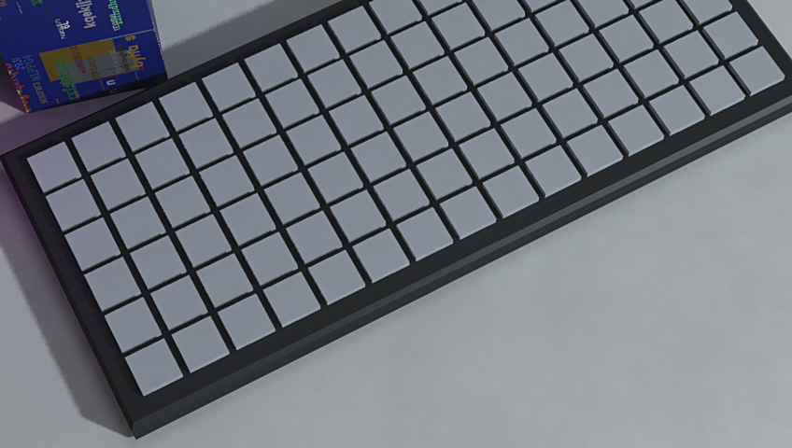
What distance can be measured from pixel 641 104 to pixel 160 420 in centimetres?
22.6

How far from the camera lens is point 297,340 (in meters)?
0.593

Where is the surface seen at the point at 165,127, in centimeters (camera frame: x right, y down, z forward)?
(-9.1, -3.8, 63.0)

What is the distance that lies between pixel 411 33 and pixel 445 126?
0.044m

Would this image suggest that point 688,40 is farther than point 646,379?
Yes

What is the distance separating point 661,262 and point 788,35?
12.0 cm

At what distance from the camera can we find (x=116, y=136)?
0.628 m

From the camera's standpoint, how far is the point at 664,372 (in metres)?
0.600

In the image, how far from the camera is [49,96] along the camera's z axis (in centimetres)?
64.5

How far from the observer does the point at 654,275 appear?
61.7cm

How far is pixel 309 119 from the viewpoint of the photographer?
634 mm

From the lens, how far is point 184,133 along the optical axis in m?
0.628

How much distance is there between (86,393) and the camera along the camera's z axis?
0.600 m

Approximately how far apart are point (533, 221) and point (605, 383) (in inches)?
2.67

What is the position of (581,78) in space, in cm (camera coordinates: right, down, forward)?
(7.4, -5.8, 63.7)

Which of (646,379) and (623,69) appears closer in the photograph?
(646,379)

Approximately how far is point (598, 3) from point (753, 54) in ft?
0.217

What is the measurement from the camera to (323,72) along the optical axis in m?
0.640

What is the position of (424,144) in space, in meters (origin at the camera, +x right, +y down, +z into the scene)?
(0.011, -0.031, 0.625)

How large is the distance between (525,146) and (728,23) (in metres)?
0.102
